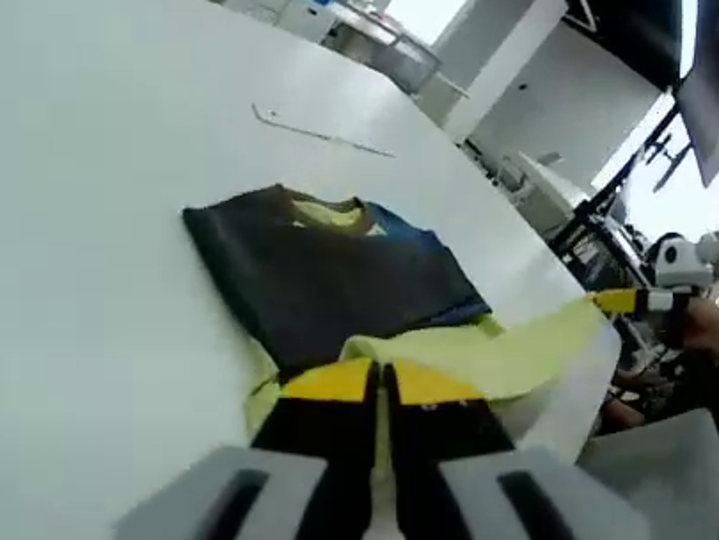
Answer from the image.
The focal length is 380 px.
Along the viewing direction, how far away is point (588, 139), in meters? ~4.286 m.
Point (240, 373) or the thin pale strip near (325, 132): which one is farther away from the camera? The thin pale strip near (325, 132).
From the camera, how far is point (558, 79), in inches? ~174.3 in.
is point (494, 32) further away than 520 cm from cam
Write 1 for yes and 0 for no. 0
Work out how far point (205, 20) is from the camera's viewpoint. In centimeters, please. ~62.4 cm.
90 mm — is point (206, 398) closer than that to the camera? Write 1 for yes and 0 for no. 0
